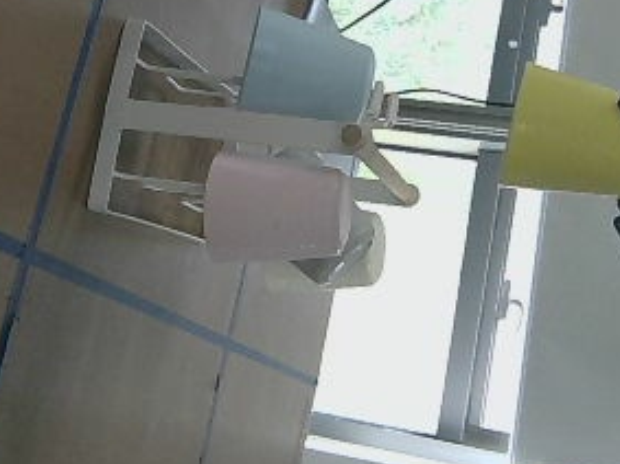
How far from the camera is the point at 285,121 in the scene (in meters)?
0.629

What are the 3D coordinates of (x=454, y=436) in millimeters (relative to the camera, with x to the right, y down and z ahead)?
(367, 519, 2659)

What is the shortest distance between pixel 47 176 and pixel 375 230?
0.823ft

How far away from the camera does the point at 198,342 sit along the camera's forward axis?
896 mm

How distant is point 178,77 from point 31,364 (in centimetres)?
21.9

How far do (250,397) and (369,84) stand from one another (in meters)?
0.492

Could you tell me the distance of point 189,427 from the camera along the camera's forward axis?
0.909m

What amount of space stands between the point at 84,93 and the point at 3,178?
0.317ft

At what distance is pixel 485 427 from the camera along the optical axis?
2651mm

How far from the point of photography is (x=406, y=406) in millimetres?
2722

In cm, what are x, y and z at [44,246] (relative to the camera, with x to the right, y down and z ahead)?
(-16.0, 0.9, 61.5)

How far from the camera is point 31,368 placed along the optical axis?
623mm

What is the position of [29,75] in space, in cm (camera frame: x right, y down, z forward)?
(-15.9, -8.8, 56.8)

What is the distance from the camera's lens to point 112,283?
0.713 m

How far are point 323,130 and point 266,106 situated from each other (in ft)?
0.199

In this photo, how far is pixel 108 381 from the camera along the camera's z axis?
734 mm

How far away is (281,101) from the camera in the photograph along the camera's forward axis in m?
0.661

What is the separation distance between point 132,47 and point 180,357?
302mm
